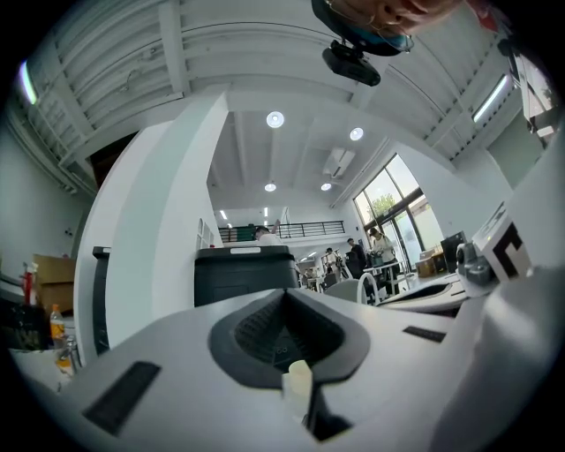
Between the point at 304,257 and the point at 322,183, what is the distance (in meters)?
3.623

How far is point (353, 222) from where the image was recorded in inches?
231.86

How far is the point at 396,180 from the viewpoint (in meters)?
3.748

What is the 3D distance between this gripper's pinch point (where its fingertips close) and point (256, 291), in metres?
0.482

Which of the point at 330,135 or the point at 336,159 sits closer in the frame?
the point at 330,135

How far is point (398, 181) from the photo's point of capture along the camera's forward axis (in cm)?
367.8

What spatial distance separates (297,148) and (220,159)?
292.3 centimetres

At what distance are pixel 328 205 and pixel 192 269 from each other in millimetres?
6722

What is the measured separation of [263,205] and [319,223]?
276.1 cm

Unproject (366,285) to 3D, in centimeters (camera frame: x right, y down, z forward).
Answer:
(144.9, 103.8, 194.4)

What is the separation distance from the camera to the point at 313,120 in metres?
3.394

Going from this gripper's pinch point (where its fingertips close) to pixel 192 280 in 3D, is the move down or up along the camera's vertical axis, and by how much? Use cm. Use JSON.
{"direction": "down", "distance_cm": 15.5}

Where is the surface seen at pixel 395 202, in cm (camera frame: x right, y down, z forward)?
(409.9, -81.7, 391.4)

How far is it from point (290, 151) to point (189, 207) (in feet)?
15.833

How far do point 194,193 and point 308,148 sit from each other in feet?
15.888

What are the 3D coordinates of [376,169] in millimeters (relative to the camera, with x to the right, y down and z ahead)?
(3695, -2207, 4358)

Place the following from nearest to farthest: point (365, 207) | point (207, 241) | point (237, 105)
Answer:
point (237, 105)
point (207, 241)
point (365, 207)

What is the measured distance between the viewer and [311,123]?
3.523 m

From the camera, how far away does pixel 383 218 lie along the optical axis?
4474 mm

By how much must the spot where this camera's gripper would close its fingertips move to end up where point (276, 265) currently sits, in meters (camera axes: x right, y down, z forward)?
(-0.033, 0.131, 0.487)

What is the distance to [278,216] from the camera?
20.633 ft

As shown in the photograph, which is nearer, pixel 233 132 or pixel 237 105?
pixel 237 105

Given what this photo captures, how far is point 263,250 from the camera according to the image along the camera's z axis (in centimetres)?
54.4

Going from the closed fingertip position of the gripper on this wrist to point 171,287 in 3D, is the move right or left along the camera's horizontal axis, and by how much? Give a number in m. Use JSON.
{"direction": "left", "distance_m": 0.320}

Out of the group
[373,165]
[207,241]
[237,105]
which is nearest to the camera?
[237,105]

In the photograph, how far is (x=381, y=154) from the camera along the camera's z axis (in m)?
3.901

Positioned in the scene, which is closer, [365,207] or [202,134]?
[202,134]
